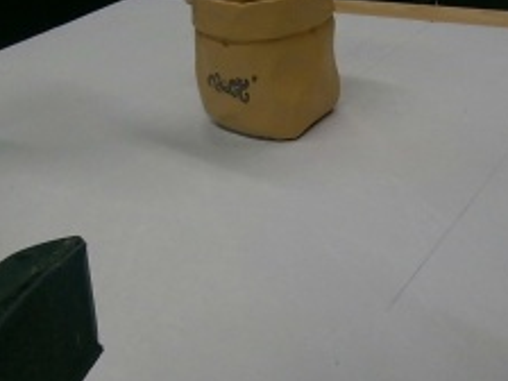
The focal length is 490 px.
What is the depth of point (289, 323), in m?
0.18
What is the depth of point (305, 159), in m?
0.26
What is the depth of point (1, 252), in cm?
23.7
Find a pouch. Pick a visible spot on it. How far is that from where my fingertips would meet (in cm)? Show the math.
Where the fingertips would meet: pixel (333, 268), depth ≈ 11.2 cm
Pouch: pixel (266, 60), depth ≈ 25.2 cm
Ahead = object depth - fingertip depth = 25.2 - 11.2 = 14.0 cm
Right of the fingertips ≈ -2.3 cm
Down from the fingertips ≈ -9.8 cm
Straight-line distance = √(ahead² + right² + down²) = √(14.0² + (-2.3)² + (-9.8)²) = 17.2 cm
